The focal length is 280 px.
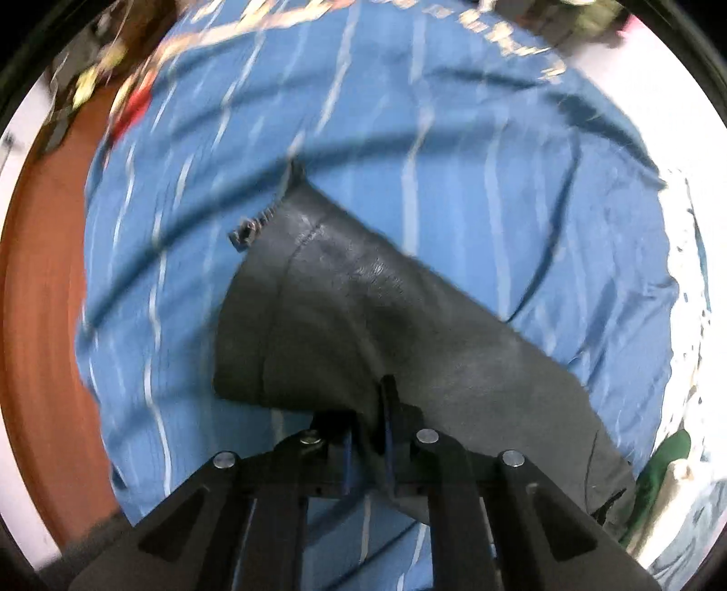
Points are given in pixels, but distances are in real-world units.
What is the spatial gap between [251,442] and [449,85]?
301 mm

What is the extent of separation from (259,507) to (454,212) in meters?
0.180

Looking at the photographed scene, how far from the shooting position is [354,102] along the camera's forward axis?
15.0cm

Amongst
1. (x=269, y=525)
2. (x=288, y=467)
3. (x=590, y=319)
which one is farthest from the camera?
(x=590, y=319)

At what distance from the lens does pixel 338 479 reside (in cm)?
6.4

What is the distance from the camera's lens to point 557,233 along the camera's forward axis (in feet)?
0.685

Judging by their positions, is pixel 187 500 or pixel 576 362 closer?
pixel 187 500

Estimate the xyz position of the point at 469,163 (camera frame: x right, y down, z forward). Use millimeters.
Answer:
(80, -106, 179)

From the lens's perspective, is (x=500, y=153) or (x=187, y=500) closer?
(x=187, y=500)

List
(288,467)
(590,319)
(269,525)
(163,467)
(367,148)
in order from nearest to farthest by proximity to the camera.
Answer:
(269,525)
(288,467)
(163,467)
(367,148)
(590,319)

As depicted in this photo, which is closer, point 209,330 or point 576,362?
point 209,330

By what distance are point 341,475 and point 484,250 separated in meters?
0.162

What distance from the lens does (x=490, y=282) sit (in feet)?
0.572

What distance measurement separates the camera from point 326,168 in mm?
147

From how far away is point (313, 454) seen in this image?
74 millimetres

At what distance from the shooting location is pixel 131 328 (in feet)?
0.356

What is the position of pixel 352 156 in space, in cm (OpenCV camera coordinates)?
(-0.6, -9.0, 15.1)

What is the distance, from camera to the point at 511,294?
18.1cm

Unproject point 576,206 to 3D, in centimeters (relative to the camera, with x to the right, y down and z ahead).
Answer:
(23.7, -10.9, 22.6)

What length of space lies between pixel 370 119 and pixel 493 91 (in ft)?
0.542

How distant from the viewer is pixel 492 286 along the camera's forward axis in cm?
17.5

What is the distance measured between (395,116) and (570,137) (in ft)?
0.874

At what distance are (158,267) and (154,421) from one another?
0.084 meters
